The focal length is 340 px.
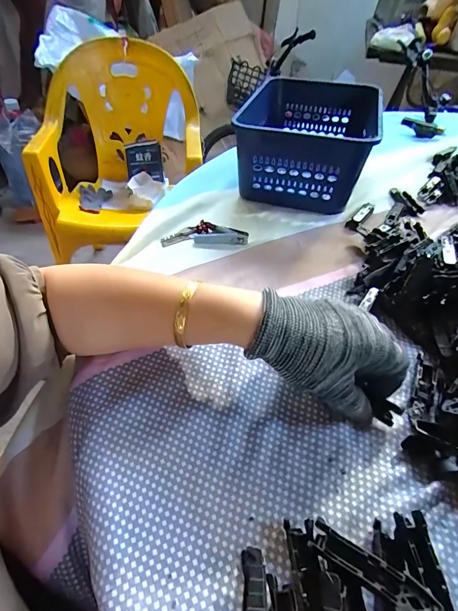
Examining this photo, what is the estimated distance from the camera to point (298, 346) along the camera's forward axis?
0.221m

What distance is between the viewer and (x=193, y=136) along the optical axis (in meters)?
1.247

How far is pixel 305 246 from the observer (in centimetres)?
42.1

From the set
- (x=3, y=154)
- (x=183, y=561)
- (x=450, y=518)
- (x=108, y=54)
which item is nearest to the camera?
(x=183, y=561)

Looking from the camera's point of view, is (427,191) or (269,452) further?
(427,191)

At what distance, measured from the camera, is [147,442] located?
24.3cm

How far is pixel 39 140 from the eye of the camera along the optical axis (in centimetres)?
114.2

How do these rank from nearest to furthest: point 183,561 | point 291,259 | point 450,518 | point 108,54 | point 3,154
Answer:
point 183,561 → point 450,518 → point 291,259 → point 108,54 → point 3,154

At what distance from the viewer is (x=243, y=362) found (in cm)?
29.3

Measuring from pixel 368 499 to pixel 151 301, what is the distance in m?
0.204

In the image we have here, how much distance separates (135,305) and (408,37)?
1.968 m

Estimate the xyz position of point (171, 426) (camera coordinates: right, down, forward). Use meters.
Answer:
(-0.043, 0.091, 0.252)

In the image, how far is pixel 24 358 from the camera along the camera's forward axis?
24.0 centimetres

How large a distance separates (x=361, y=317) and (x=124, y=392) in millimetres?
188

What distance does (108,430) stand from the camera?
24.8cm

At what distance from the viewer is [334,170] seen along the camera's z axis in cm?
43.0

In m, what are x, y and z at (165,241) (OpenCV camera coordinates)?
(-0.079, -0.077, 0.422)

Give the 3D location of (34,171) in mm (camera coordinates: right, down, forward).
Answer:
(-666, -453, 1151)

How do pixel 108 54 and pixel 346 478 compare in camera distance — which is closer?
pixel 346 478

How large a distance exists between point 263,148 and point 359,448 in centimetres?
35.0

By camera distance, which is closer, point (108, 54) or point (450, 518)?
point (450, 518)

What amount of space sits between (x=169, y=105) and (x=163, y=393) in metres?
1.662

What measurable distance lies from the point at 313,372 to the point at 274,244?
0.718 feet
